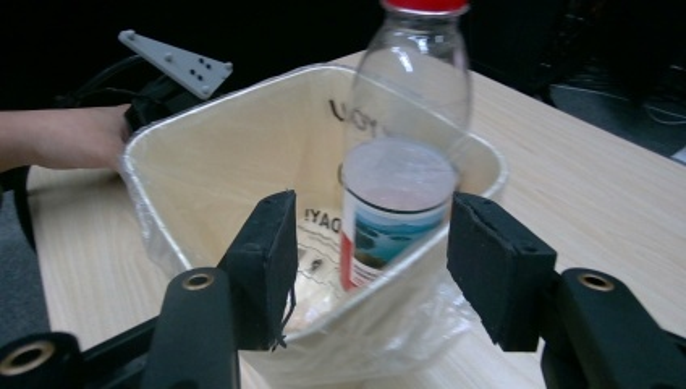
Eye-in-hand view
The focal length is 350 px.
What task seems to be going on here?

The gripper seems to be putting an item into a lined bin or taking it out.

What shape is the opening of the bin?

A rounded rectangle

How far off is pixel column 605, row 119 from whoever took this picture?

158.3 cm

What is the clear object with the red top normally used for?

It is normally used for holding a drink such as water.

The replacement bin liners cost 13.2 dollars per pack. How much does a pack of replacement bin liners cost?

A pack of replacement bin liners costs 13.2 dollars.

